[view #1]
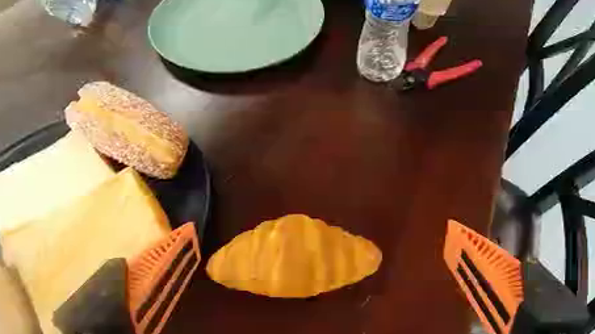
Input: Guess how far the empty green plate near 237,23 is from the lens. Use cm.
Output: 47.4
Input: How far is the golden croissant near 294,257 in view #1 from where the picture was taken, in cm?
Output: 24.3
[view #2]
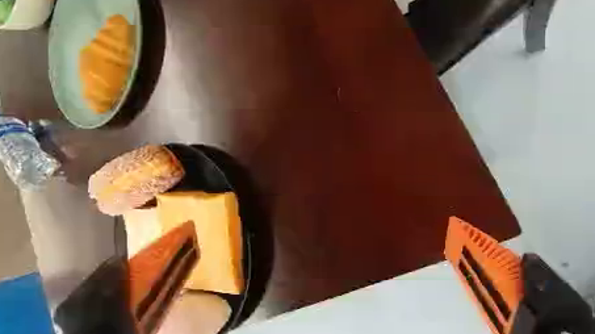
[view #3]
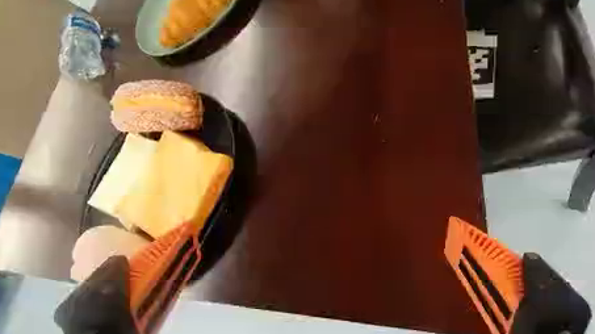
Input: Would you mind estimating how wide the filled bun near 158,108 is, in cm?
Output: 6.2
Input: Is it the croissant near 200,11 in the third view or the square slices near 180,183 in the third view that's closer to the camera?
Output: square slices
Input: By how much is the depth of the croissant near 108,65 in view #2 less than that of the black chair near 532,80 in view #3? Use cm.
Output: 11.9
